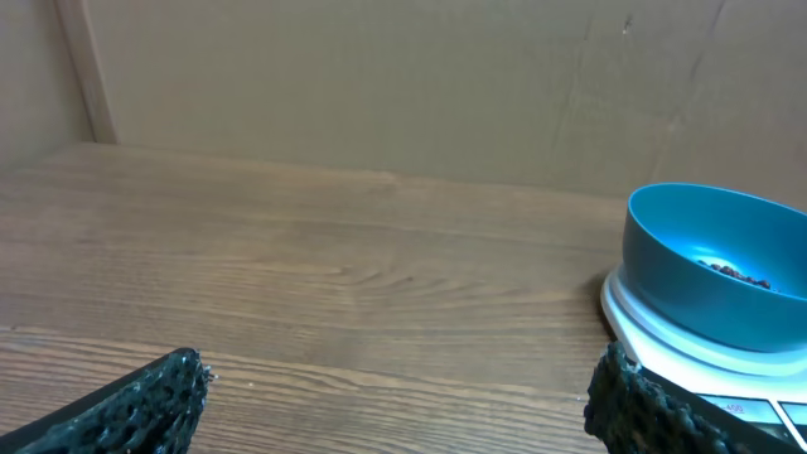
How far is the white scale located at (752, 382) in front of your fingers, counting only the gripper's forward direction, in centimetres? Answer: 13.8 centimetres
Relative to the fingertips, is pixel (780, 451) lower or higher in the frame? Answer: lower
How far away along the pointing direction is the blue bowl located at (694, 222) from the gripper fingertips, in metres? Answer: 0.281 metres
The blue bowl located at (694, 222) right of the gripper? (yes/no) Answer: yes
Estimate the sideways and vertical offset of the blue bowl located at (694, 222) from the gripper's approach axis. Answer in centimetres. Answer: right: 27.6 centimetres / down: 9.4 centimetres
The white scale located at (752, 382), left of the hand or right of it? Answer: right
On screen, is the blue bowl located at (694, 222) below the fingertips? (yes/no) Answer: no
